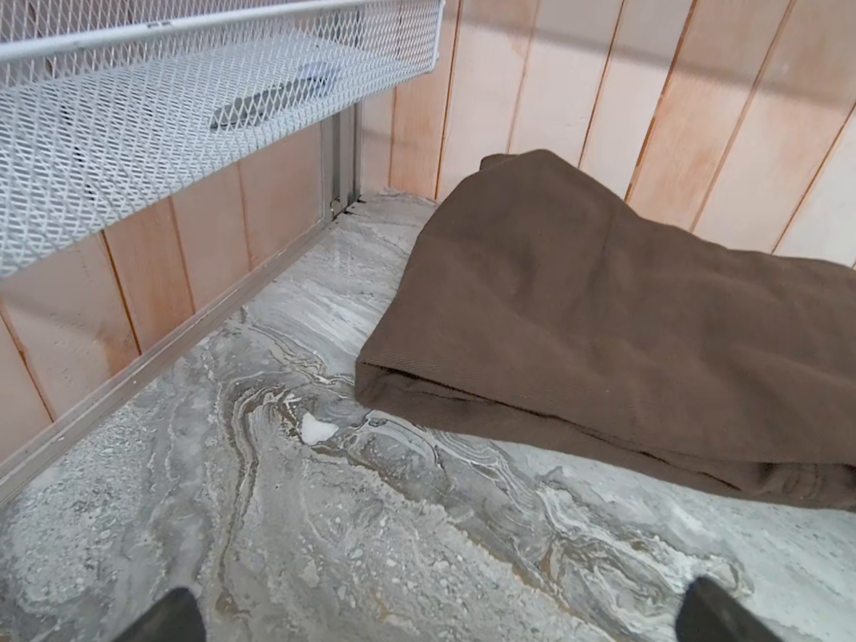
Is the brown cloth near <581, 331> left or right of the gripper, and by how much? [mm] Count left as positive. -97
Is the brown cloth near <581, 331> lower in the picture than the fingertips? no
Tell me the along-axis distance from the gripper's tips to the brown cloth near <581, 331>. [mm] 222
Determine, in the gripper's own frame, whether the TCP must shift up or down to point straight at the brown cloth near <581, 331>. down
